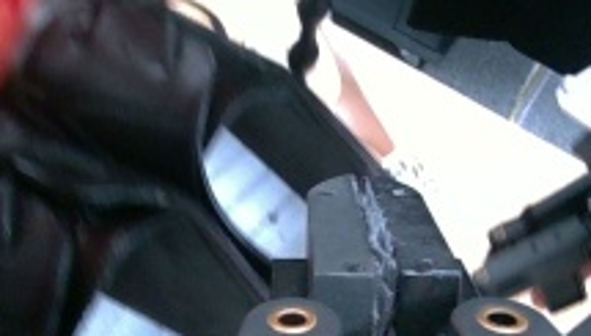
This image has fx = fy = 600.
### Pick the nearer of point [268, 318] and point [366, 72].
Point [268, 318]

### Pick the nearer of point [298, 213] and point [534, 180].
Point [298, 213]

### Pick the nearer of point [369, 128] and point [303, 312].
Point [303, 312]

### In this picture, how far from the camera is point [300, 334]? Give it in m.
0.070 m

